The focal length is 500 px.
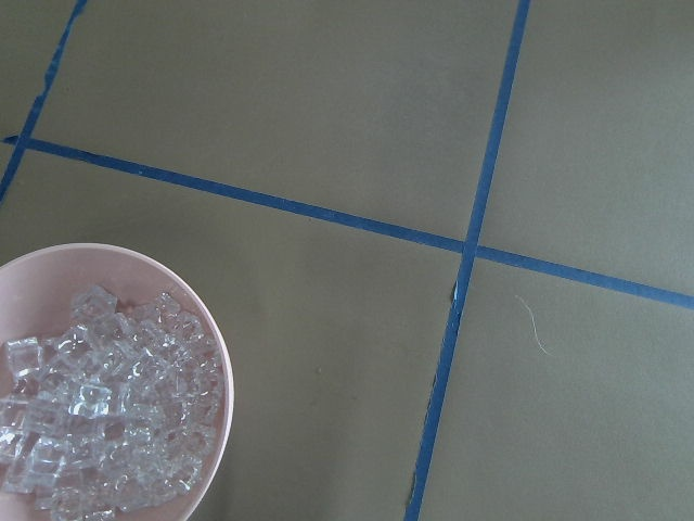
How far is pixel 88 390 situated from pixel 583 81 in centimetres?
47.0

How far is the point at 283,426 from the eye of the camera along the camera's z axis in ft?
1.288

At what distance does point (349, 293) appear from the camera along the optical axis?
41.1cm

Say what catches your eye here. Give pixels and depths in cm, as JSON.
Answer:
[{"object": "ice", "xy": [99, 413], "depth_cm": 33.9}]

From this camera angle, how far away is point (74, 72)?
45.8cm

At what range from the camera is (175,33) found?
463 mm

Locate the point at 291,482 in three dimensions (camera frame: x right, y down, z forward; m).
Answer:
(-0.044, 0.171, 0.385)

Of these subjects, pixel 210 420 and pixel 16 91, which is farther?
pixel 16 91

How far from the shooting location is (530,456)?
384mm

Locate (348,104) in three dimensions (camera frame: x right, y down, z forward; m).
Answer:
(0.000, -0.136, 0.444)

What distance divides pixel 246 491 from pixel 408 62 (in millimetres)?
384

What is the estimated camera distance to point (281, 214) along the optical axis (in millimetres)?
426

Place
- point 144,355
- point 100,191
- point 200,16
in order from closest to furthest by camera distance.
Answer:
point 144,355
point 100,191
point 200,16

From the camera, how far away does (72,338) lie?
36.3cm

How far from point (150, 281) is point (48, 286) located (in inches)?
2.80

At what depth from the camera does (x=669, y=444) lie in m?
0.383

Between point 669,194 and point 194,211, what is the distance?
0.401 m

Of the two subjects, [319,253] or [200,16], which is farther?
[200,16]
